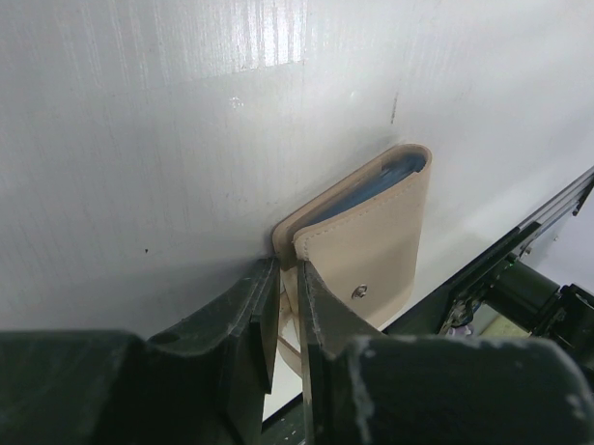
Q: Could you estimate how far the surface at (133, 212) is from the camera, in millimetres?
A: 100 millimeters.
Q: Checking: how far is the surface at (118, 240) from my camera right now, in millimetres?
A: 101 millimeters.
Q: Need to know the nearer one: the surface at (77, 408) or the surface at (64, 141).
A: The surface at (77, 408).
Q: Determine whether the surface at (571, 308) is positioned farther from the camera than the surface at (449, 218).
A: Yes.
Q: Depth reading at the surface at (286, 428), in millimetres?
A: 273 millimeters.
